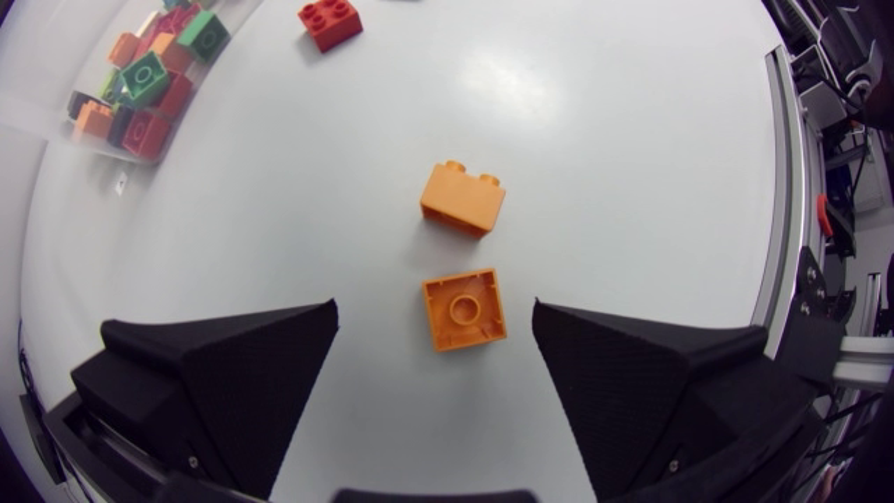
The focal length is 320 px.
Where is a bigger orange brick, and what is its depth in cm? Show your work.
Location: (463, 197)
Endpoints: (428, 181), (499, 209)
Size in the image = sqrt((499 - 428)**2 + (209 - 181)**2) = 76 px
Physical size ~ 3.1 cm
Distance from the camera = focal length * physical size / size in the image = 320 * 3.1 / 76 = 13.1 cm
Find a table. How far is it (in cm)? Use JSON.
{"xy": [629, 140], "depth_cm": 16.3}
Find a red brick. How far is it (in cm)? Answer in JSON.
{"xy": [330, 21], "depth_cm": 15.5}
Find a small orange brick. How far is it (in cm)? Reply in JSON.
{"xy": [464, 309], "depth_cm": 13.7}
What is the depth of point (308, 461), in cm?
14.2
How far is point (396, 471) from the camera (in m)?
0.141
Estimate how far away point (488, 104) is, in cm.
16.6
